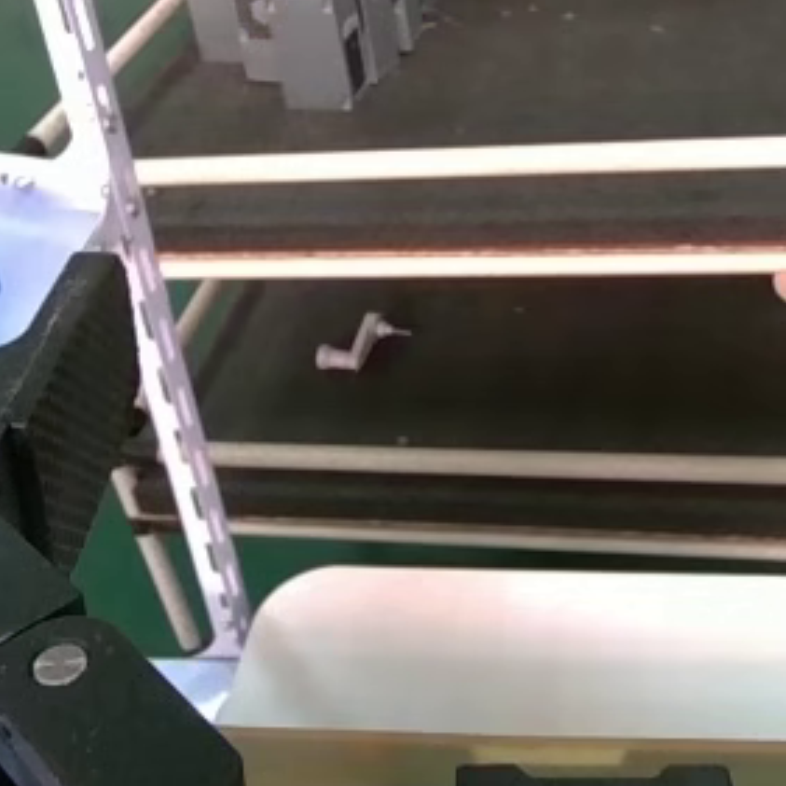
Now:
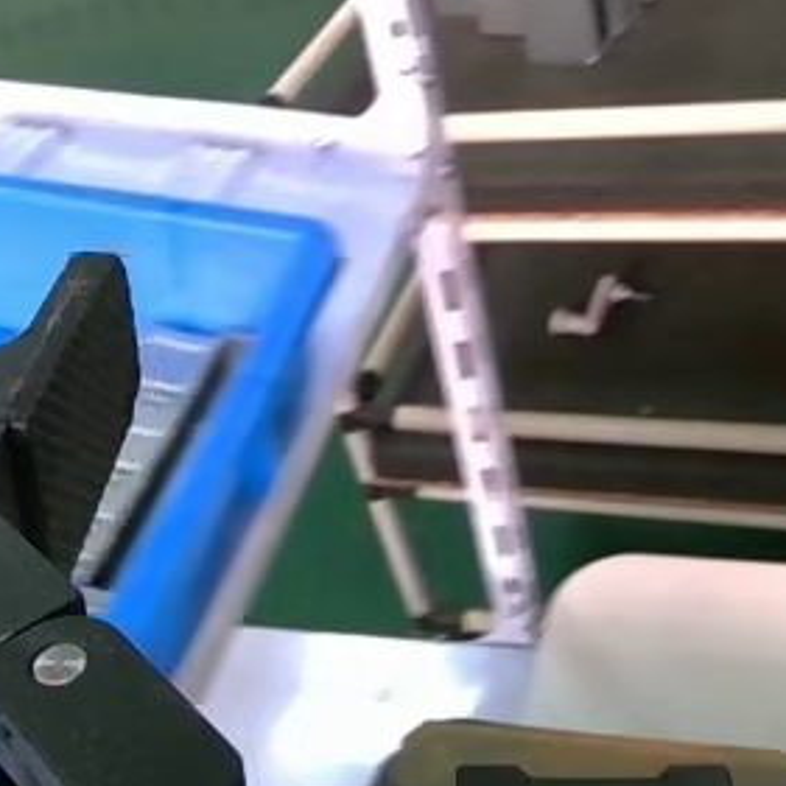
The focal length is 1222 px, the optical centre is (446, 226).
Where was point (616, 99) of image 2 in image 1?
[363, 143]
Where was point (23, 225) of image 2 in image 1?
out of view
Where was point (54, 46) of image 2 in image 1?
out of view
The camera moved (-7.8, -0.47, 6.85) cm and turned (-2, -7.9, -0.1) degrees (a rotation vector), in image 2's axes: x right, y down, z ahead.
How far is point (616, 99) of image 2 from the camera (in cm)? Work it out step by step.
Same point in image 1: (363, 143)
Lens distortion: small
Without the rotation = (363, 143) rotated by (2, 7.9, 0.1) degrees = (532, 100)
Disparity in x = 532 - 616 = -84 px
Pixels from centre = 532 - 446 = 86 px
Depth = (focal length * move right - pixels from centre * move ahead) / disparity = (1222 * (-7.8) - 86 * 6.85) / (-84) = (-9531.6 - 589.1) / (-84) = -10120.7 / (-84) = 120.5 cm
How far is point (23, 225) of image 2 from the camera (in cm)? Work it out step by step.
Same point in image 1: out of view, so can't triangulate
Estimated depth ≈ 50.9 cm
